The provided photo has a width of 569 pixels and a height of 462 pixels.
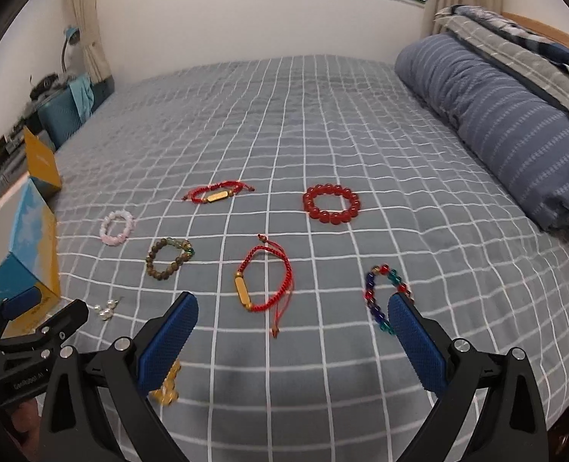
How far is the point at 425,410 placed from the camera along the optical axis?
135 mm

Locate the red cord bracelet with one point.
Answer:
(265,277)

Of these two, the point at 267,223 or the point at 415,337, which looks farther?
the point at 267,223

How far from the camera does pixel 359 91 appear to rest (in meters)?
0.68

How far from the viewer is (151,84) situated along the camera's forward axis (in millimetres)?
841

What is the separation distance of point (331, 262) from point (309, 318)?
67 millimetres

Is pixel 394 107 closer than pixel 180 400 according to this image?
No

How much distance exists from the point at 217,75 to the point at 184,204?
0.80 meters

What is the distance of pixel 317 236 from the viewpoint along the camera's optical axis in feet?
0.89

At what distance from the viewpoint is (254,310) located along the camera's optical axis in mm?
213

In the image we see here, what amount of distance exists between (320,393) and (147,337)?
0.514ft

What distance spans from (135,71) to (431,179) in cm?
144.2

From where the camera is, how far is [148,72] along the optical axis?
896mm

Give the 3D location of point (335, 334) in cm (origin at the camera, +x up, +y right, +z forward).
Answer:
(-9.6, 4.6, 19.8)

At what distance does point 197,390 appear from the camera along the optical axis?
16.3 cm

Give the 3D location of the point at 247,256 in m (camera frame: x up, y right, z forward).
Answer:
(-0.027, -0.040, 0.249)

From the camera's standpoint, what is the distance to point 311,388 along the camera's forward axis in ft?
0.55

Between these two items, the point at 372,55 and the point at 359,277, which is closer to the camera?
the point at 359,277
